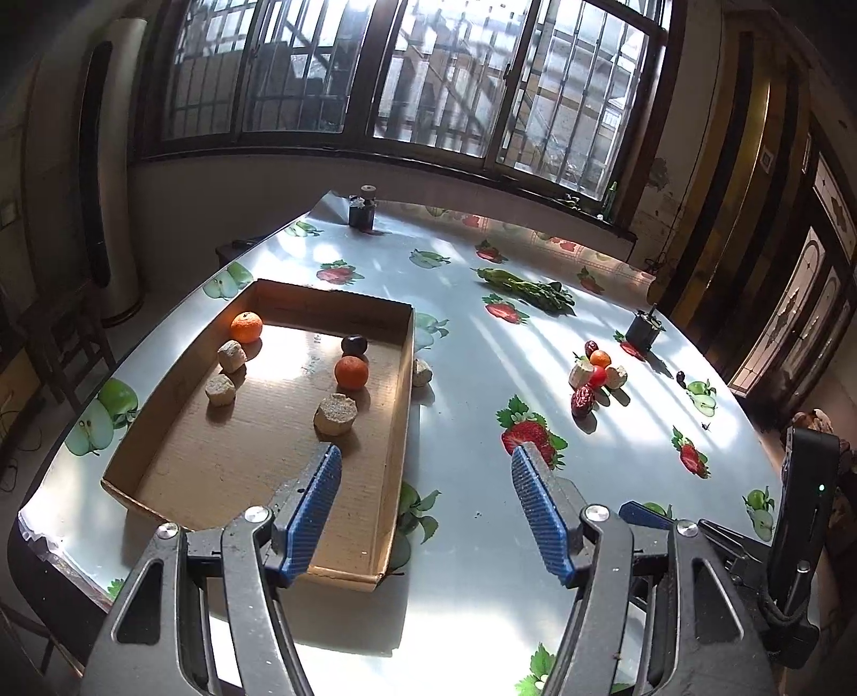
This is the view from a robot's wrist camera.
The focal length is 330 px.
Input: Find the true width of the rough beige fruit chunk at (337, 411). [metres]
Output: approx. 0.030 metres
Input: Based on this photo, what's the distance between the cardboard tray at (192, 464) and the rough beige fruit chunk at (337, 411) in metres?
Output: approx. 0.132 metres
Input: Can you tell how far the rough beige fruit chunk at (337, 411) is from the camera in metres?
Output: approx. 0.255 metres
